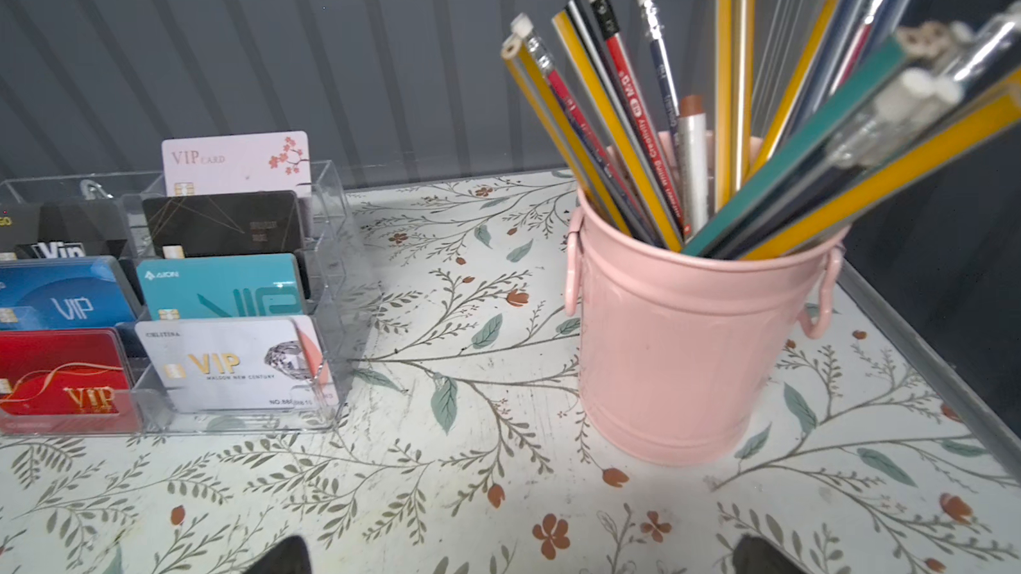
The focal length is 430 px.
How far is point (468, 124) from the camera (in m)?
0.434
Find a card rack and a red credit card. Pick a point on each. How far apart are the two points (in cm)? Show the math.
Card rack: pixel (151, 422), depth ≈ 24.0 cm
Red credit card: pixel (53, 376), depth ≈ 23.5 cm
Gap across the image ≈ 5.5 cm
Depth gap = 24.0 - 23.5 = 0.5 cm
Straight-line distance = √(gap across the image² + depth gap²) = √(5.5² + 0.5²) = 5.5 cm
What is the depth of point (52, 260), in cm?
23.0
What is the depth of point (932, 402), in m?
0.222
